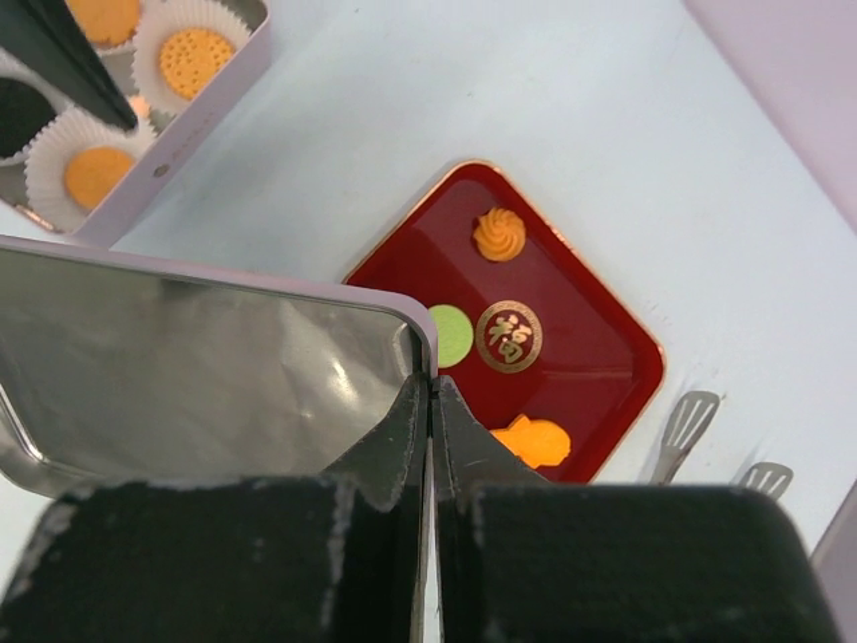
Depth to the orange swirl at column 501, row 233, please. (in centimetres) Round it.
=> 39
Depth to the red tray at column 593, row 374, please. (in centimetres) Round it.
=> 42
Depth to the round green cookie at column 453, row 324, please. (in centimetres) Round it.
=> 38
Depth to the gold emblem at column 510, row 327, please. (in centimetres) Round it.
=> 40
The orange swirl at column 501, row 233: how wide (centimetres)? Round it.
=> 4
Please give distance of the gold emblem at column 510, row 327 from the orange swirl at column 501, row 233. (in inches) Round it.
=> 3
